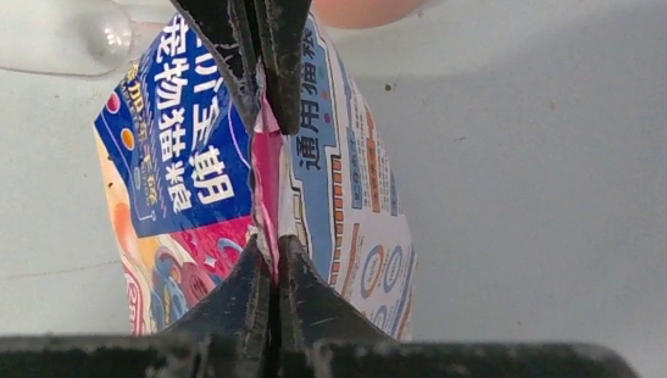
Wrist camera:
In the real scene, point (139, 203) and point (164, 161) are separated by 4.5 centimetres, point to point.
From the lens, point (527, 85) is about 43.8 centimetres away.
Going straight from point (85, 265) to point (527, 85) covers 37.7 centimetres.
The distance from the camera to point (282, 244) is 13.3 centimetres.
